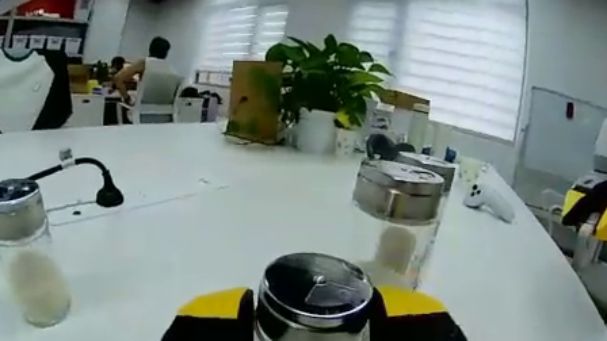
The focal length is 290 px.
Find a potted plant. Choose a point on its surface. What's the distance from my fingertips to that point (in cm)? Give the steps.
Where the fingertips would meet: at (308, 274), depth: about 12.4 cm
Potted plant: at (329, 83), depth: about 79.5 cm
Ahead = object depth - fingertip depth = 79.5 - 12.4 = 67.1 cm
Right of the fingertips: about 4.7 cm
Down from the fingertips: about -28.3 cm
Distance = sqrt(ahead^2 + right^2 + down^2) = sqrt(67.1^2 + 4.7^2 + (-28.3)^2) = 73.0 cm
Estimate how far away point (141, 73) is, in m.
2.093
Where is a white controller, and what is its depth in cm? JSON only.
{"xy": [481, 195], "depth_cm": 52.9}
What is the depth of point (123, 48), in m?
3.860
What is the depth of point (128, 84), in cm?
215.1
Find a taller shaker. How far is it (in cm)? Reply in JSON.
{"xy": [396, 195], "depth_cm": 14.6}
